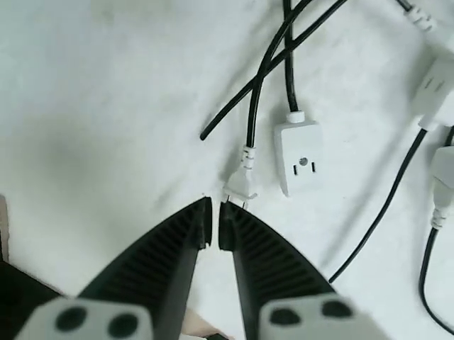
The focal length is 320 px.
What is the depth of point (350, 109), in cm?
21.7
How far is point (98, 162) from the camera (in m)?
0.231
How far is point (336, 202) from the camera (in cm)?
24.1
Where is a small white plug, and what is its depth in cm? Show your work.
Pixel: (443, 159)
Edges: (442, 147), (442, 227)
Size in the image = 227 − 147 = 80 px
Physical size ≈ 5.8 cm
Distance = focal length × physical size ÷ size in the image = 320 × 5.8 ÷ 80 = 23.2 cm
